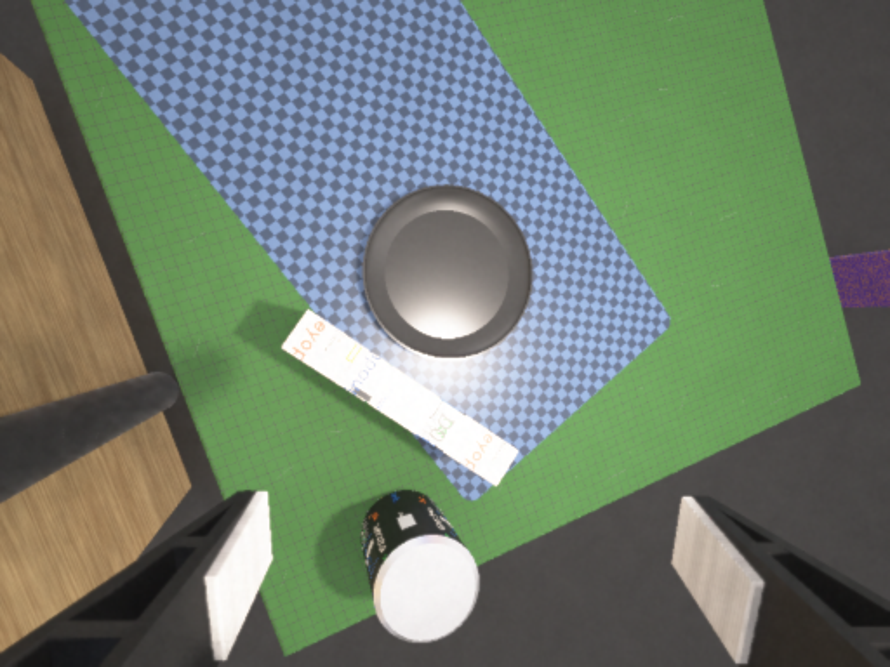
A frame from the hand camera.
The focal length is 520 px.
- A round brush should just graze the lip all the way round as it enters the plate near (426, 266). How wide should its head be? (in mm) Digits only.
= 150
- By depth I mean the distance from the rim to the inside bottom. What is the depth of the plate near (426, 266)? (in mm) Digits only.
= 10
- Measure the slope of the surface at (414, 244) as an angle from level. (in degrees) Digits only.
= 0
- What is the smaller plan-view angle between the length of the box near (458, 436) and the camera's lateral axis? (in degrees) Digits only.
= 35
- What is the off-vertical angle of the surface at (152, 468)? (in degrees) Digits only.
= 0
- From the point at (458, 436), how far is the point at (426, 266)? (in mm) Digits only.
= 163
